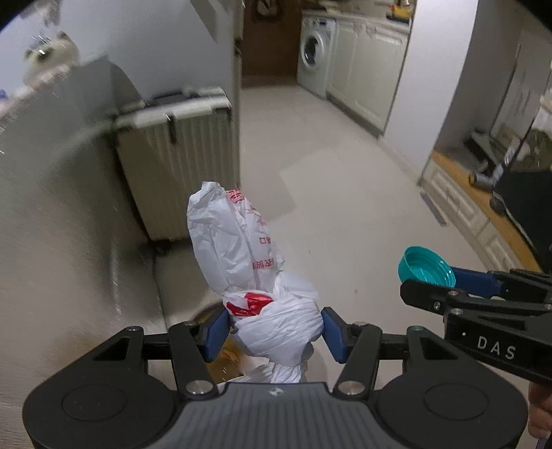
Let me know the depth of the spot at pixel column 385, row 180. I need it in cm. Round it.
Around 130 centimeters.
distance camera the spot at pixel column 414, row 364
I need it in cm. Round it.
It's roughly 7 centimeters from the lens.
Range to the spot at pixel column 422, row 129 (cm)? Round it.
About 113 centimeters from the camera.
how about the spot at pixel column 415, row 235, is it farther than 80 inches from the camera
No.
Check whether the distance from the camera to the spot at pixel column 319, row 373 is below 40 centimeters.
No.
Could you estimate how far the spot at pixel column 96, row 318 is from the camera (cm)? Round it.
Roughly 32 centimeters.
